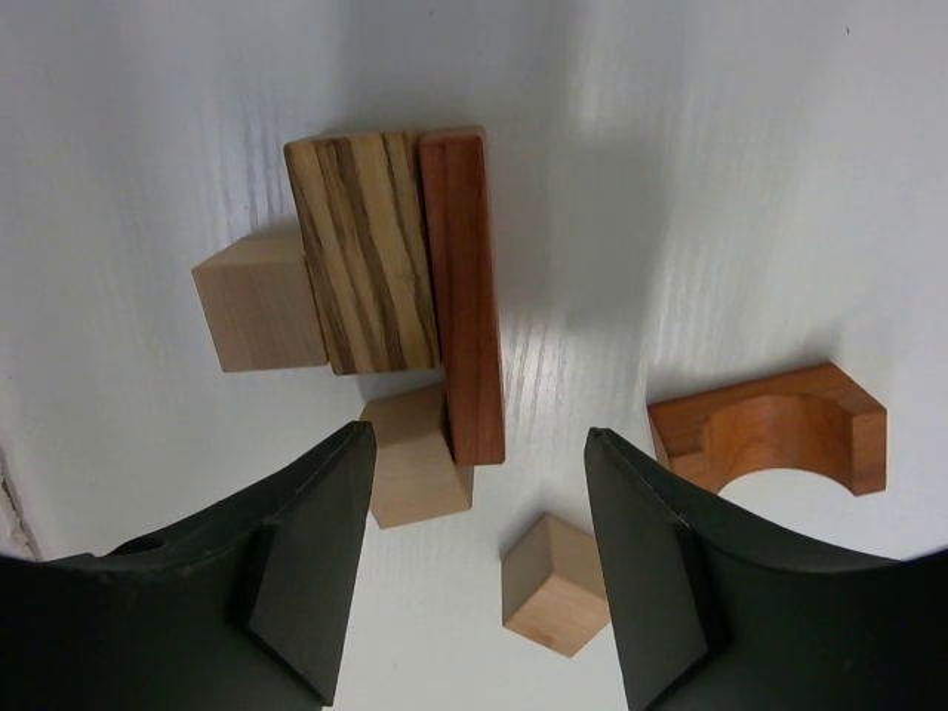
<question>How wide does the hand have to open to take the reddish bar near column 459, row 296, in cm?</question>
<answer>It's about 1.5 cm across.</answer>
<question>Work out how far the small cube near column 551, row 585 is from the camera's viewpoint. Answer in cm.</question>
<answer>18.8 cm.</answer>
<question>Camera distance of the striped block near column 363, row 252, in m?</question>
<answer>0.139 m.</answer>
